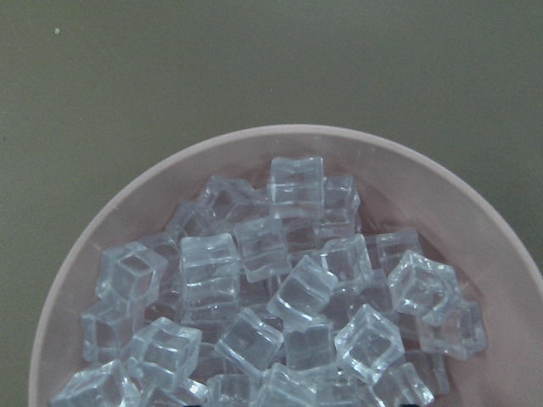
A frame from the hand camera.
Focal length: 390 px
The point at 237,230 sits 18cm from the camera.
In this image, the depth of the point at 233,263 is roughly 18cm.
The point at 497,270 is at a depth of 16cm.
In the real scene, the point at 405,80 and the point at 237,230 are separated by 15cm, point to point.
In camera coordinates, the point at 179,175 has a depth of 16cm.
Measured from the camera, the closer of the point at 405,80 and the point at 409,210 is the point at 409,210.
